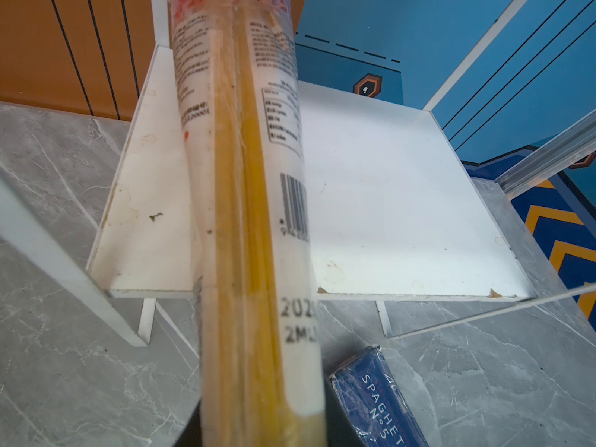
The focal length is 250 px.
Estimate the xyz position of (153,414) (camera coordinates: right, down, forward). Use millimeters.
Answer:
(-128, 157, 209)

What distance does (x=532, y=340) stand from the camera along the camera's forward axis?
0.419 m

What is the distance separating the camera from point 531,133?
0.550 metres

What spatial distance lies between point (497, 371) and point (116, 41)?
63.2 centimetres

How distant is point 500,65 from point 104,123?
594 millimetres

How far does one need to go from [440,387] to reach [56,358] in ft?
1.343

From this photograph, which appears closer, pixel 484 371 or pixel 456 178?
pixel 456 178

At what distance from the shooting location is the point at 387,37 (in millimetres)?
346

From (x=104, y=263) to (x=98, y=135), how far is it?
0.311 m

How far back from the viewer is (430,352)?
1.131 ft

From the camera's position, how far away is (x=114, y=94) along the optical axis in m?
0.334

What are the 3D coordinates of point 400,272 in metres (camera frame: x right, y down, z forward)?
(0.064, 0.029, 0.170)

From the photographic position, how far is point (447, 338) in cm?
36.5

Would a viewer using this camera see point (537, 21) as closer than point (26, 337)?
No

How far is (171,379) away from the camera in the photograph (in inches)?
8.87

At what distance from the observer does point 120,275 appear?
0.108m

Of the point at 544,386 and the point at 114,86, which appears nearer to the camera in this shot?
the point at 114,86

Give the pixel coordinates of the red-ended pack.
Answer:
[248,232]
